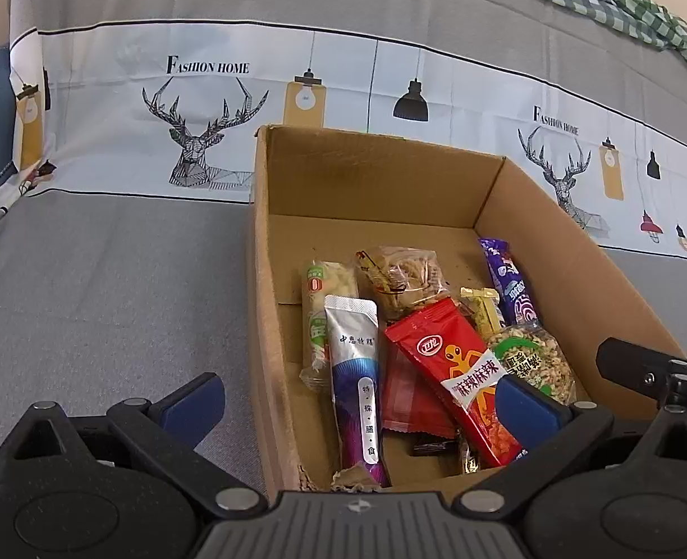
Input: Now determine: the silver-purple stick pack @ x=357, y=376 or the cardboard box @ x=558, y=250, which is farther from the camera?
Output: the cardboard box
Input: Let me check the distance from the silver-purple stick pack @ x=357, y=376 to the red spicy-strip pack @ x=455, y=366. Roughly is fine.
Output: 7 cm
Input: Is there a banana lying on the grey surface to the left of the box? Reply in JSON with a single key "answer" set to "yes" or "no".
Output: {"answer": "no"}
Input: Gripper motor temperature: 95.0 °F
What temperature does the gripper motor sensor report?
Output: The gripper motor sensor reports 95.0 °F.
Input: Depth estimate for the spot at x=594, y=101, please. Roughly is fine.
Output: 68 cm
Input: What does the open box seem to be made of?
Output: Brown corrugated cardboard
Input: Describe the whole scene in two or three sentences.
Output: An open box holding an assortment of colourful packaged items sits on a grey surface. Behind it is a white printed band with deer heads, hanging lamps and the words "Fashion Home". A black gripper with blue pads reaches in from the bottom of the view.
